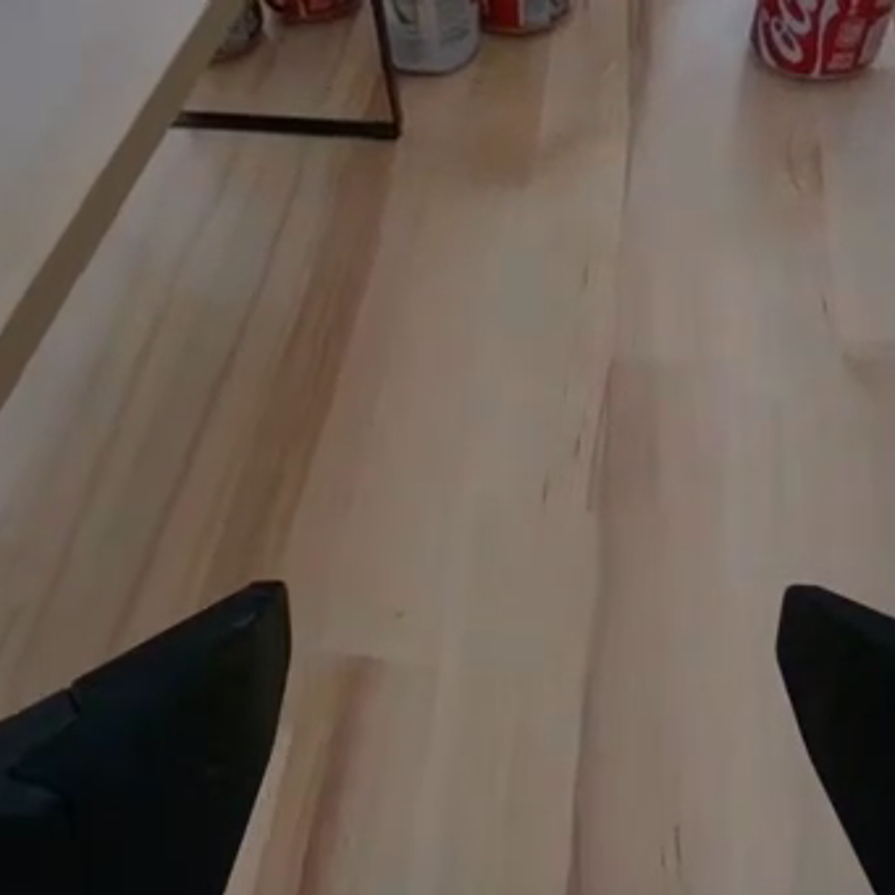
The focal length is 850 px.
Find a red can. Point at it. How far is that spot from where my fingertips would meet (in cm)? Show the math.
Where the fingertips would meet: at (543, 628), depth: about 11.0 cm
Red can: at (817, 43), depth: about 41.5 cm
Forward = object depth - fingertip depth = 41.5 - 11.0 = 30.5 cm
Right of the fingertips: about 16.4 cm
Down from the fingertips: about -23.4 cm
Total distance = sqrt(forward^2 + right^2 + down^2) = sqrt(30.5^2 + 16.4^2 + (-23.4)^2) = 41.8 cm
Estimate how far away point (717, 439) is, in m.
0.324
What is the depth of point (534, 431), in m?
0.332
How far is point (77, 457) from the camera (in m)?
0.342
